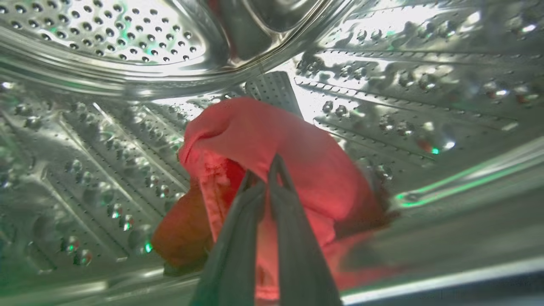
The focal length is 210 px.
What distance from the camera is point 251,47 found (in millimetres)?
316

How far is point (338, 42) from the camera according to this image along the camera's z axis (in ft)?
0.919

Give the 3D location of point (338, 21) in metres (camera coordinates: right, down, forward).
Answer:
(0.093, -0.173, 0.283)

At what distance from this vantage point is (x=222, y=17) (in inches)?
10.86

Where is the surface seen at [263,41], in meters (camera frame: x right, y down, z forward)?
(-0.010, -0.161, 0.316)

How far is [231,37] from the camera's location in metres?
0.299

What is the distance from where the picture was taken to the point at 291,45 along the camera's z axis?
31.7cm

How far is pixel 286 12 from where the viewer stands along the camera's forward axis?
0.967 ft

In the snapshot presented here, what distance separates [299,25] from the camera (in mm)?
309

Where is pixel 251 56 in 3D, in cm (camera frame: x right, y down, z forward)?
(-3.0, -14.1, 32.5)

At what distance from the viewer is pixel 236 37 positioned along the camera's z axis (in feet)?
0.986

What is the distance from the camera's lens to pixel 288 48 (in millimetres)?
318

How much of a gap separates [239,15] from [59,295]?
1.045 feet
